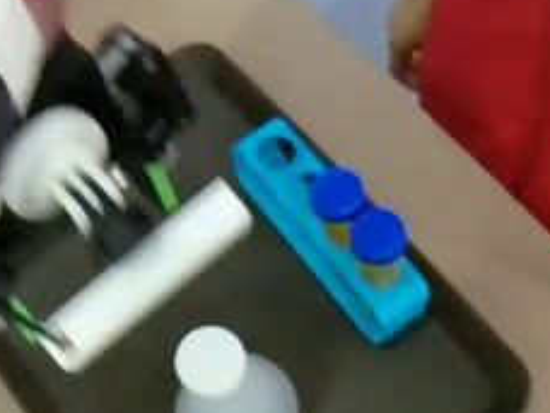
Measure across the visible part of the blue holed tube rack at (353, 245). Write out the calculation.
Actual size ≈ 17.4 cm
Opposite edges: (259, 129), (416, 319)
Size in pixels = √((416 − 259)² + (319 − 129)²) = 246 px
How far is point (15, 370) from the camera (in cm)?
62.1
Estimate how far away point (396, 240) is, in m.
0.510
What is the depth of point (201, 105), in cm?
69.5
